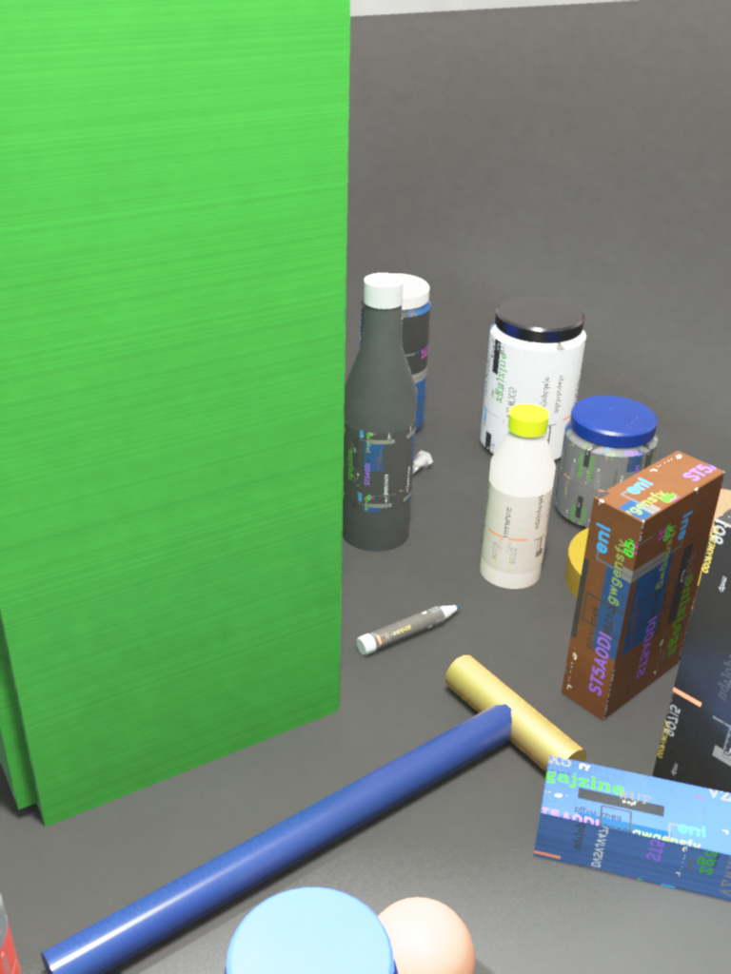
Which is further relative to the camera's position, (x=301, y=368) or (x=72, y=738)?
(x=72, y=738)

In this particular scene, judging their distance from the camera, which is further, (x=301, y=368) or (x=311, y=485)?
(x=311, y=485)

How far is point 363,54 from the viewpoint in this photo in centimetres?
298.6

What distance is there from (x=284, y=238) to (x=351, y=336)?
2.451ft

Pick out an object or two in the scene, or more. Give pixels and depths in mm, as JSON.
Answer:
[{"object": "hammer", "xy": [318, 824], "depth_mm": 602}, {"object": "box", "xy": [639, 580], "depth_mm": 655}]

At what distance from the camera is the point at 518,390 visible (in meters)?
0.96

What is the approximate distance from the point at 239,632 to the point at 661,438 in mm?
590

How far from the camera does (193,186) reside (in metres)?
0.48

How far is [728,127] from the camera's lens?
2.29m

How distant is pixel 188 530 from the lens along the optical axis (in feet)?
1.88

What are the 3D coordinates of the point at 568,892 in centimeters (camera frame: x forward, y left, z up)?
(59.4, -11.7, -23.4)

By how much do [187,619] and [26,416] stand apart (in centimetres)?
16.9

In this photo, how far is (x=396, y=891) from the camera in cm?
59.2

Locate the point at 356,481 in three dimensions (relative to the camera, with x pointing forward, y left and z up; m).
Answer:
(0.847, 0.007, 0.004)

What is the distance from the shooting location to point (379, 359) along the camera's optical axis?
0.80 meters

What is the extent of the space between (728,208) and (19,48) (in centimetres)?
157.4

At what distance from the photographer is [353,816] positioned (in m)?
0.61

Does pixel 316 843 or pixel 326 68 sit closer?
pixel 326 68
